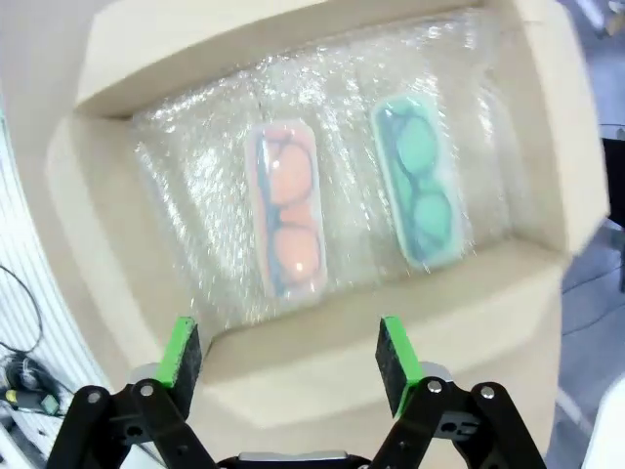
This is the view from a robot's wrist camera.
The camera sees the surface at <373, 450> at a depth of 420 millimetres.
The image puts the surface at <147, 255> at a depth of 279 millimetres.
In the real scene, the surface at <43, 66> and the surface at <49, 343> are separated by 515 millimetres, point to point.
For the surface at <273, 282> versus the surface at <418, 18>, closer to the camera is the surface at <418, 18>.
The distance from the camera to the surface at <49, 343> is 534 millimetres.
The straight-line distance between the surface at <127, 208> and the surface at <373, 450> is 422 millimetres.
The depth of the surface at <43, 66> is 286 millimetres.
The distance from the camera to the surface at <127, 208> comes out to 266 millimetres.
